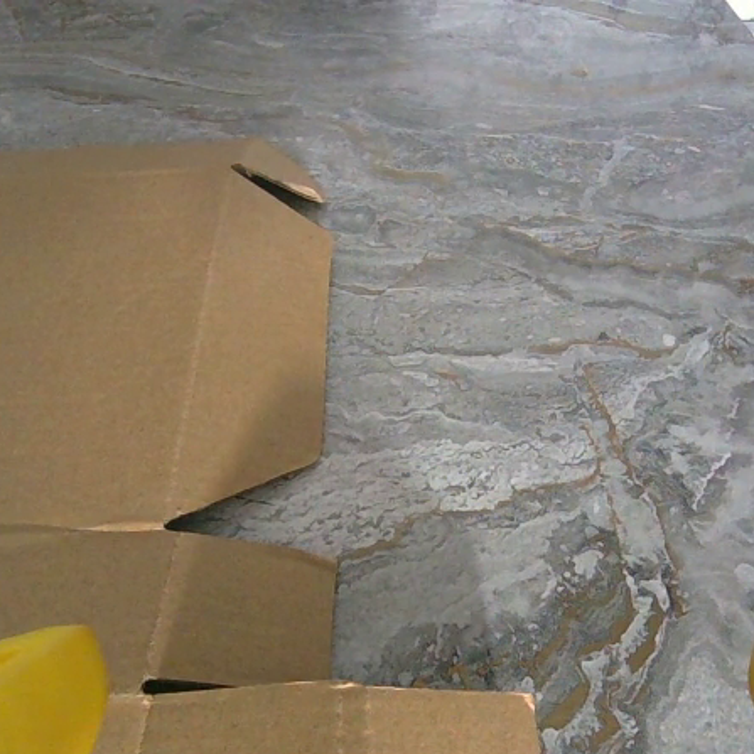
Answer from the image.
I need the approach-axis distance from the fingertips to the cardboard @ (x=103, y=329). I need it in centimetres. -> 11.7
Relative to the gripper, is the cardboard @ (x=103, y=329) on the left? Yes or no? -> Yes.
